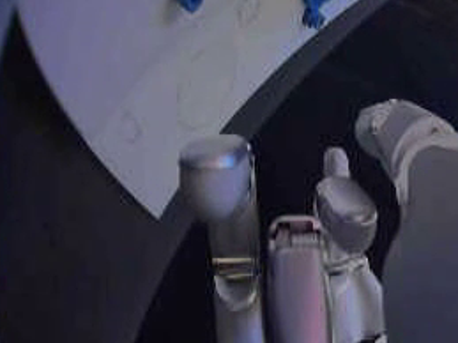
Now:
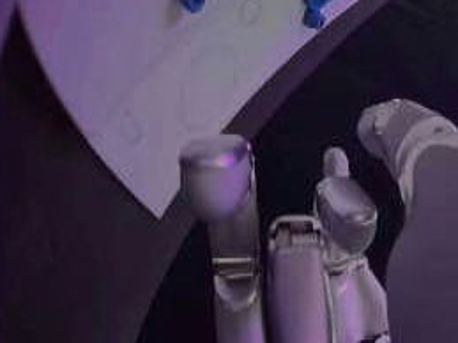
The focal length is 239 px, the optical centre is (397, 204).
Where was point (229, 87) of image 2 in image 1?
[227, 87]
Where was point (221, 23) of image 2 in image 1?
[220, 23]
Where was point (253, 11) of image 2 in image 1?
[252, 11]
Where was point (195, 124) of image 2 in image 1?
[193, 124]
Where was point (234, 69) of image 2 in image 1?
[233, 69]
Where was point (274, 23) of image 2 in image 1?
[274, 23]
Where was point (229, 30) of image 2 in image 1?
[227, 30]
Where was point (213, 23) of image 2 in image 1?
[211, 23]
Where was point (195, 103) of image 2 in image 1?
[193, 103]
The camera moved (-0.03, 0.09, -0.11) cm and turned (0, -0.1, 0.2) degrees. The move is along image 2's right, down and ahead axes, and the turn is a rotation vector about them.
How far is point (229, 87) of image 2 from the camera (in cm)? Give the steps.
In image 1: (227, 87)
Lens distortion: too large to triangulate
Depth: about 18.1 cm
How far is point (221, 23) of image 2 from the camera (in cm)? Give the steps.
In image 1: (220, 23)
Lens distortion: too large to triangulate
Depth: about 13.1 cm
